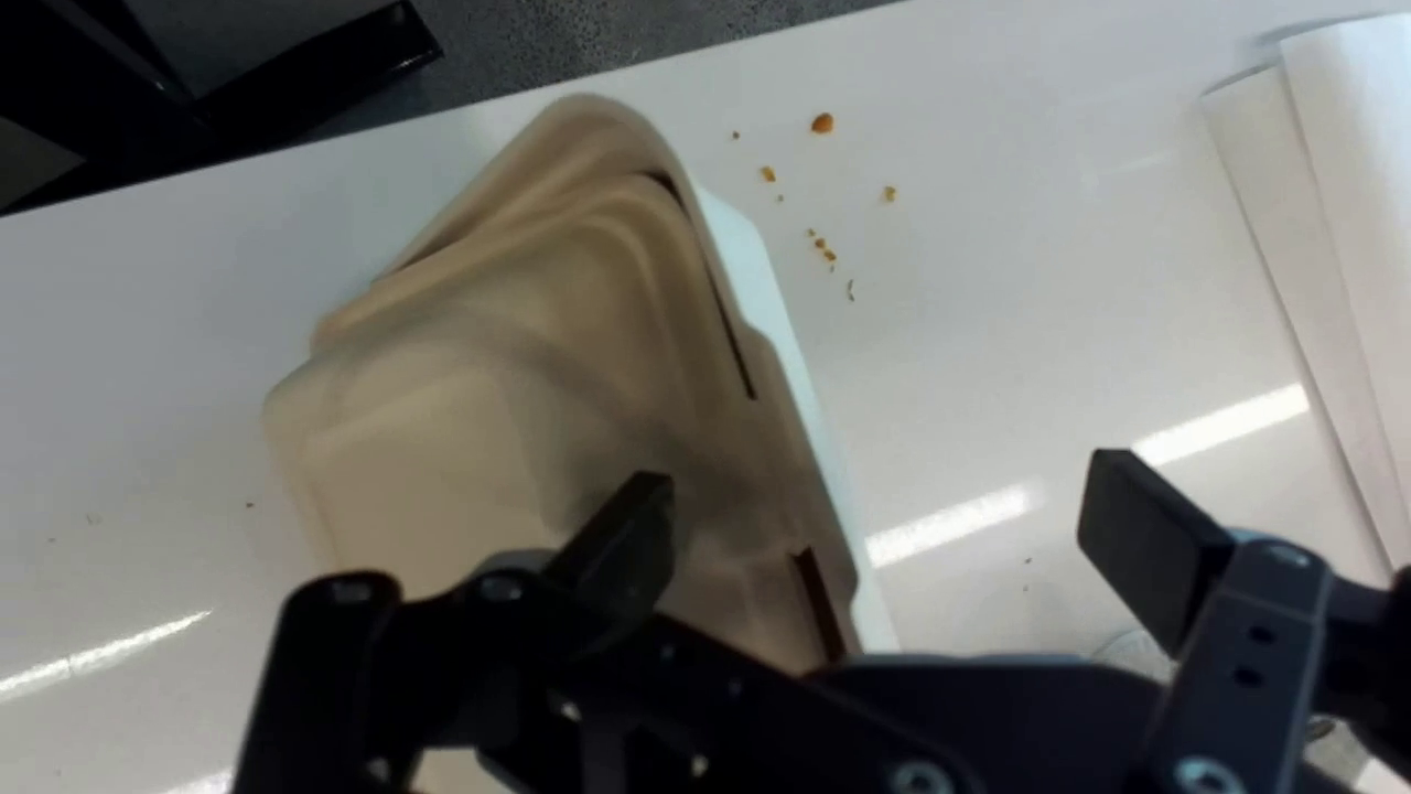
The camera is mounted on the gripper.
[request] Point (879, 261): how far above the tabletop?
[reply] 0.0 in.
